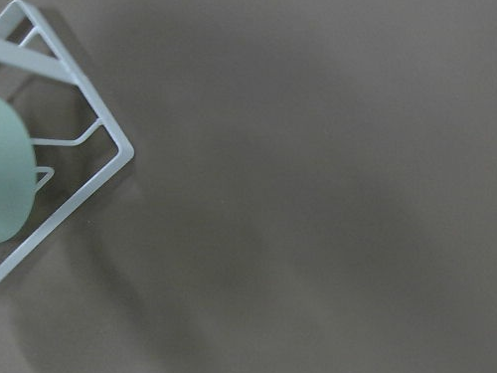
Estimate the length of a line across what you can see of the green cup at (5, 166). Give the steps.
Real size ≈ 6.5 cm
Edge pixels: (5, 103), (5, 240)
Size in the image = 240 − 103 = 137 px
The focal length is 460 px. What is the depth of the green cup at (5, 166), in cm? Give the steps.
Distance from the camera = focal length × real size ÷ size in the image = 460 × 6.5 ÷ 137 = 21.8 cm
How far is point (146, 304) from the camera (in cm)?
30.8
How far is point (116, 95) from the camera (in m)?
0.30
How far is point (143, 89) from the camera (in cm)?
29.6
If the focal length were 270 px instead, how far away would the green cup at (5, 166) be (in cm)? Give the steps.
Distance from the camera = focal length × real size ÷ size in the image = 270 × 6.5 ÷ 137 = 12.8 cm
